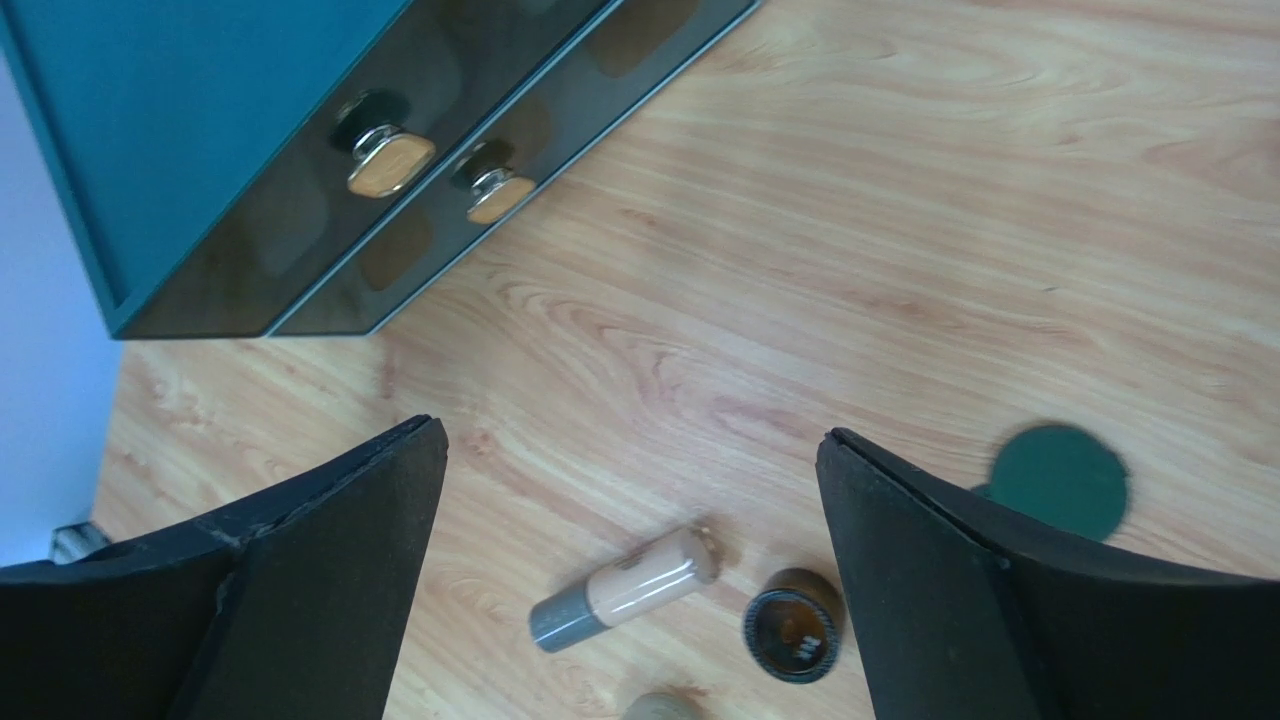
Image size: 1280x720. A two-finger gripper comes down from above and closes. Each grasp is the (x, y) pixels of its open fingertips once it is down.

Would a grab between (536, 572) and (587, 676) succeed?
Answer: No

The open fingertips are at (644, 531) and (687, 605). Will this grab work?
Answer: Yes

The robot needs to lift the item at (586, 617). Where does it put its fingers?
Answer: [[607, 542], [649, 627]]

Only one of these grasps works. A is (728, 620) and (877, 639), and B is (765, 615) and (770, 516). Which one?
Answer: A

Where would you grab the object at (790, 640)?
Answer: [[740, 581], [862, 654]]

